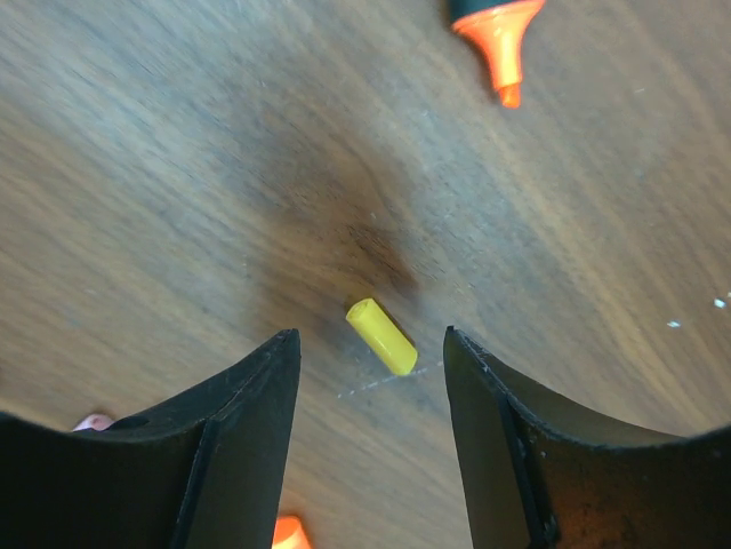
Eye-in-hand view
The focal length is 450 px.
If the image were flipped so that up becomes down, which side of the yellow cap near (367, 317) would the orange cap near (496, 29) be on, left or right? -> Right
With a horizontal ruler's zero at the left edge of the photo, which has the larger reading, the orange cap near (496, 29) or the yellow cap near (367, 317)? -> The orange cap
